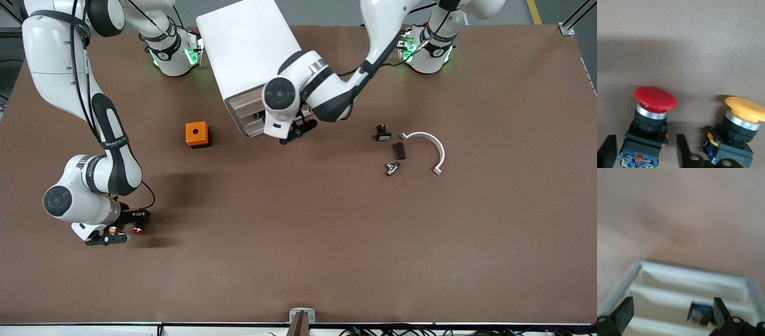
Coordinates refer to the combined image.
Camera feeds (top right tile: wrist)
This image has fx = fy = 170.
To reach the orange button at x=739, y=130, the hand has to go right.
